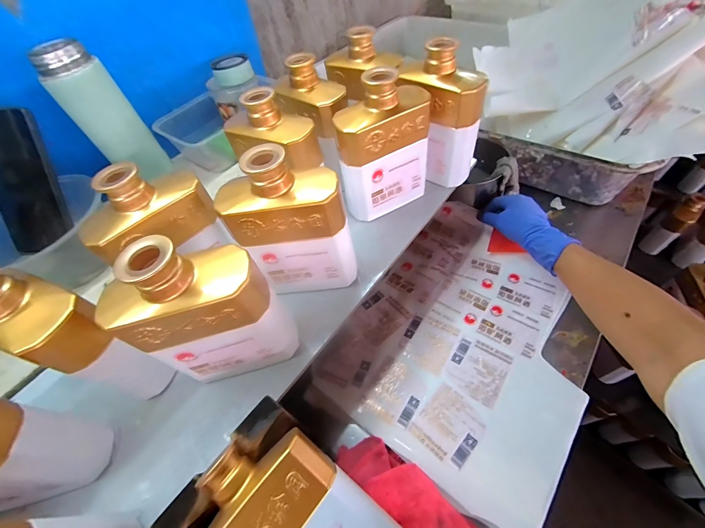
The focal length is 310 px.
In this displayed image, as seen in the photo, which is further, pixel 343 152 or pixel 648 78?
pixel 648 78

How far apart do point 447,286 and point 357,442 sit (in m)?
0.254

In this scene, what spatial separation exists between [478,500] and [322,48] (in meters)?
0.878

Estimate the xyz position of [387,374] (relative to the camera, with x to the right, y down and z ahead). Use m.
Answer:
(0.046, 0.148, 0.411)

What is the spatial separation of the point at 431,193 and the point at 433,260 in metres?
0.118

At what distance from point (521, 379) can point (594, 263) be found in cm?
16.4

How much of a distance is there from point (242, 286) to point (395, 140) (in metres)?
0.233

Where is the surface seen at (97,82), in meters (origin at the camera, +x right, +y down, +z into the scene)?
(-0.283, -0.202, 0.343)

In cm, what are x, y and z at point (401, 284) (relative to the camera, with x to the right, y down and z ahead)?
(7.8, 3.3, 49.7)

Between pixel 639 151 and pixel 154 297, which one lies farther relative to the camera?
pixel 639 151

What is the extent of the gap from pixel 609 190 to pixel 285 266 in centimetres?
51.9

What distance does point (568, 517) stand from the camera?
75.7cm

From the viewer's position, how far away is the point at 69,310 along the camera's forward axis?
0.224 metres

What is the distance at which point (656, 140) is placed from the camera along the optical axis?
0.436 meters

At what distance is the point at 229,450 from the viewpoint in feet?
0.819

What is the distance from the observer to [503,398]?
377 millimetres

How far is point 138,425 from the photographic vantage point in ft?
1.014

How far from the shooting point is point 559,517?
0.757 metres

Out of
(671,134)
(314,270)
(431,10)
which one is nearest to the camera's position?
(314,270)

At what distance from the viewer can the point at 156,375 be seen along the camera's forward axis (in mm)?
324

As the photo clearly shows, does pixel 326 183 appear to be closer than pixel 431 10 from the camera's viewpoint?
Yes

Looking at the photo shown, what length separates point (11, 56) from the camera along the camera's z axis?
14.24 inches

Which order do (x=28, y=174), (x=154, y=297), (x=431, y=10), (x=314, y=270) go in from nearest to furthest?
(x=154, y=297)
(x=314, y=270)
(x=28, y=174)
(x=431, y=10)
